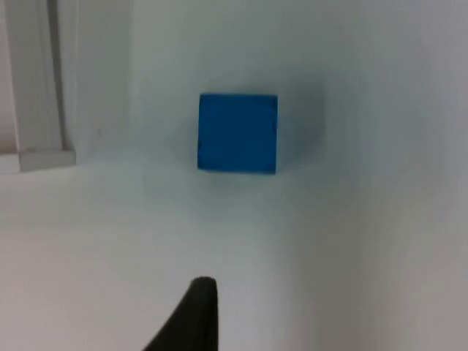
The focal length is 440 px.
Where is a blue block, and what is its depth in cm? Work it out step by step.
Position in the image: (238, 133)
Edge pixels: (198, 132), (276, 134)
Apparent size = sqrt((276 - 198)^2 + (134 - 132)^2) = 78 px
Real size: about 4.9 cm
Distance = focal length * real size / apparent size = 440 * 4.9 / 78 = 27.6 cm
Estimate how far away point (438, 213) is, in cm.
31.3
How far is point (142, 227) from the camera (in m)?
0.334
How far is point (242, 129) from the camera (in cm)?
27.8
